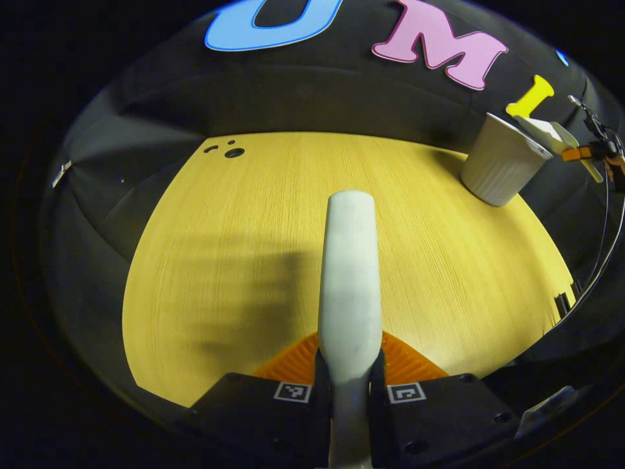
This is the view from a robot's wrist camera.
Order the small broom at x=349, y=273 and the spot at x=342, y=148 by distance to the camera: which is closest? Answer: the small broom at x=349, y=273
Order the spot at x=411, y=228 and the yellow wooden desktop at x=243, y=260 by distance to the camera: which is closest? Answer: the yellow wooden desktop at x=243, y=260
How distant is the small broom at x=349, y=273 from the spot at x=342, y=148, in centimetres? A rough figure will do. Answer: 51 centimetres
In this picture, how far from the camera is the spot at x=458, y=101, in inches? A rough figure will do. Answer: 16 inches
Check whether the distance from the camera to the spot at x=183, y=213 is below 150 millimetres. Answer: no
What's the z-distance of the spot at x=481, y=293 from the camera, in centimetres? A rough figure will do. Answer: 26 centimetres
